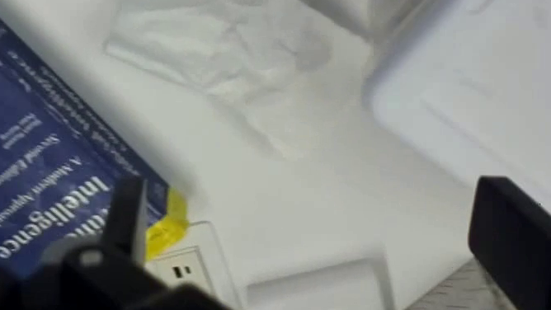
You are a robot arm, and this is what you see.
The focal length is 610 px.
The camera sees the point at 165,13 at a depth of 16.1 inches.
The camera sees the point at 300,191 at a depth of 20.4 inches.
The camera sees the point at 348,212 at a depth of 21.1 inches.
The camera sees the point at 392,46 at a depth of 13.3 inches.
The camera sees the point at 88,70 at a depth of 17.3 inches.
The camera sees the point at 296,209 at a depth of 20.8 inches.
